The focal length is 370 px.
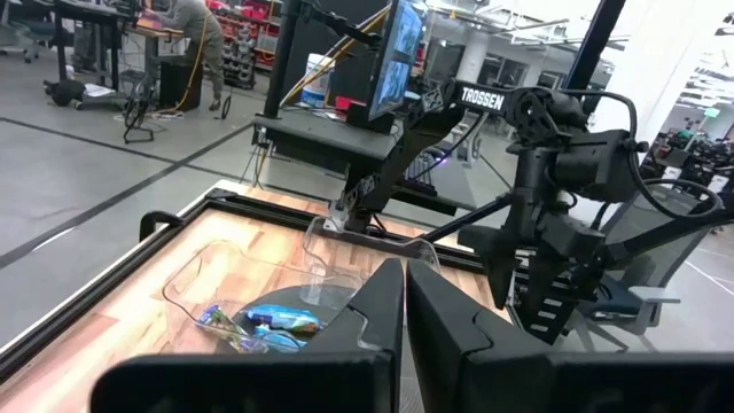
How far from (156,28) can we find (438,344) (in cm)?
458.6

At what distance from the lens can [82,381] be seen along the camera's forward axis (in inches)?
16.75

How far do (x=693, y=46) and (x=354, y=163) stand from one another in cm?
330.0

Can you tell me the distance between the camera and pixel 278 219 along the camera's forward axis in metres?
0.900

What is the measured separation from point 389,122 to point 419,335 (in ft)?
4.838

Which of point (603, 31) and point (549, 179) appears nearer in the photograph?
point (549, 179)

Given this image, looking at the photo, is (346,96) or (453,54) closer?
(346,96)

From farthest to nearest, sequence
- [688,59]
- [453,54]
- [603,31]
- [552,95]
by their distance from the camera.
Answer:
[453,54] > [688,59] > [603,31] > [552,95]

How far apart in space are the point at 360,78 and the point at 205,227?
1.016 meters

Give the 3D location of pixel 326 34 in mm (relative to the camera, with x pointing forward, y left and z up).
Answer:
(1495, 178, 711)

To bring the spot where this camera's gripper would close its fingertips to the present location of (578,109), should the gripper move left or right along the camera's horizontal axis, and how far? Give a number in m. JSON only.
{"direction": "right", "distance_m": 0.240}

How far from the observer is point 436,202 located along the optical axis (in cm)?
126.5

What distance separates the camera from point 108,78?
379.7 cm

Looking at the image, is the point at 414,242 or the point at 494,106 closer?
the point at 494,106

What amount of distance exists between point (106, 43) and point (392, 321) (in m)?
4.765

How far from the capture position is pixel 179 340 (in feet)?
1.690

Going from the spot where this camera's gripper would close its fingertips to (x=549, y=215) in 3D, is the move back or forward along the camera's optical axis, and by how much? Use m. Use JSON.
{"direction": "forward", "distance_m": 0.328}

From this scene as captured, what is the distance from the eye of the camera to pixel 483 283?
2.944 feet

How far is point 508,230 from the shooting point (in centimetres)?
46.0

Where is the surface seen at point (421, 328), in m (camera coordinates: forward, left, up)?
(0.083, -0.012, -0.026)

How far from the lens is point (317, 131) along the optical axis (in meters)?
1.298

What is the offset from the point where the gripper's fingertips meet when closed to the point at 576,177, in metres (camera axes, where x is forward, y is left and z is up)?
(0.302, -0.220, 0.057)

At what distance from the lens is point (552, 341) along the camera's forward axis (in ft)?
3.084

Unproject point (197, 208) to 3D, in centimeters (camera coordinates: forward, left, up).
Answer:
(83.6, 38.9, 0.6)

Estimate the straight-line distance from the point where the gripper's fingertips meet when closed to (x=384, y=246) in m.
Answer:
0.795

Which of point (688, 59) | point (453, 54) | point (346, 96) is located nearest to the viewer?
point (346, 96)

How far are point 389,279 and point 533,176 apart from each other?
41.1 centimetres
